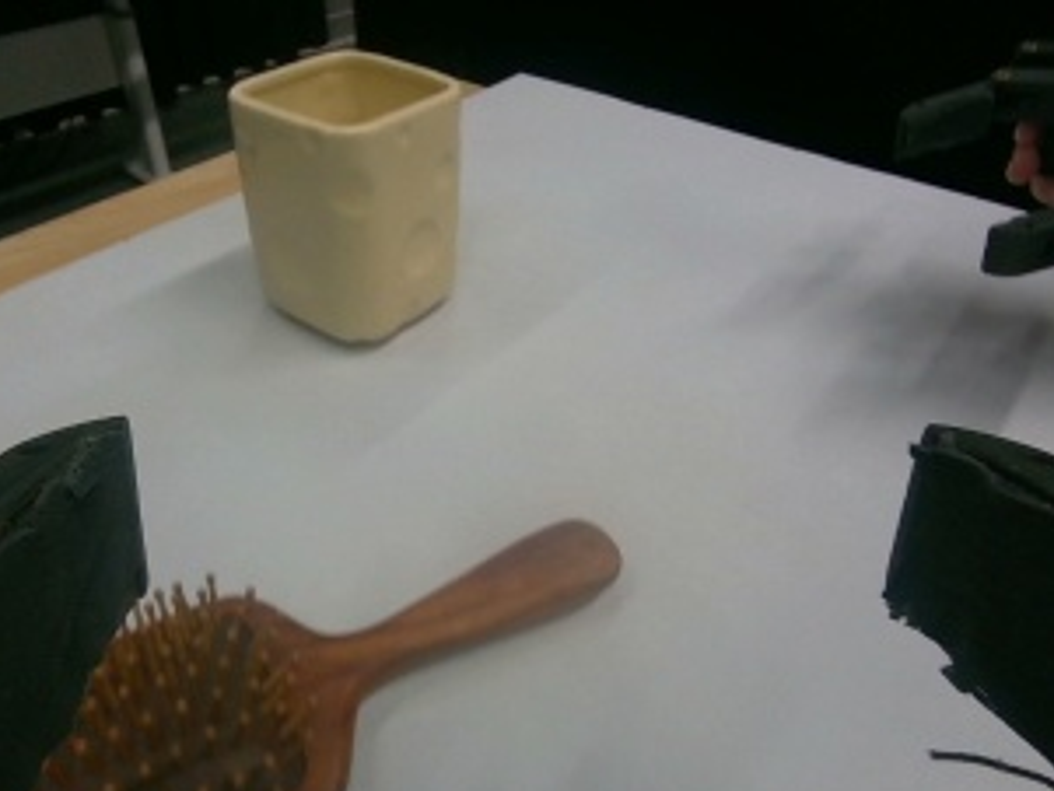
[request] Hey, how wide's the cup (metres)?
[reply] 0.099
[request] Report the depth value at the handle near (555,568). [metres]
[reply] 0.257
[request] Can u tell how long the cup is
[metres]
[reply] 0.141
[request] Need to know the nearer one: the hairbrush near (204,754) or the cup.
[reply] hairbrush
